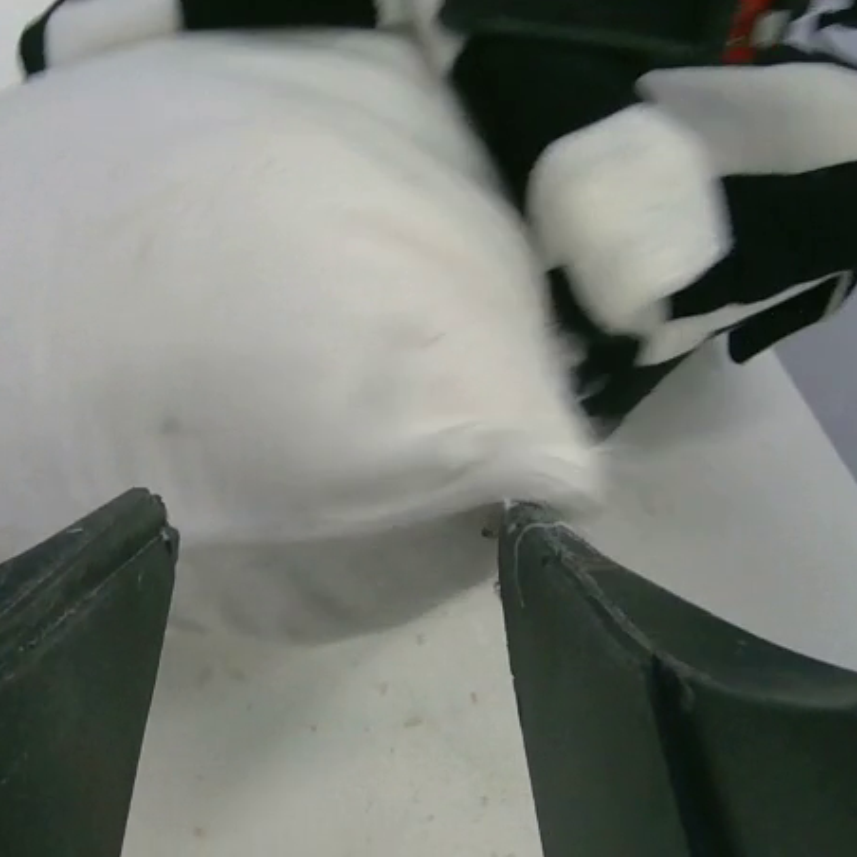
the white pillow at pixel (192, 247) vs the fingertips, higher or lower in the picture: higher
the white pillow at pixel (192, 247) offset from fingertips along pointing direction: 73 millimetres
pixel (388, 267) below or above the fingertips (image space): above
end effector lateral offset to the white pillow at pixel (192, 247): left: 35 millimetres
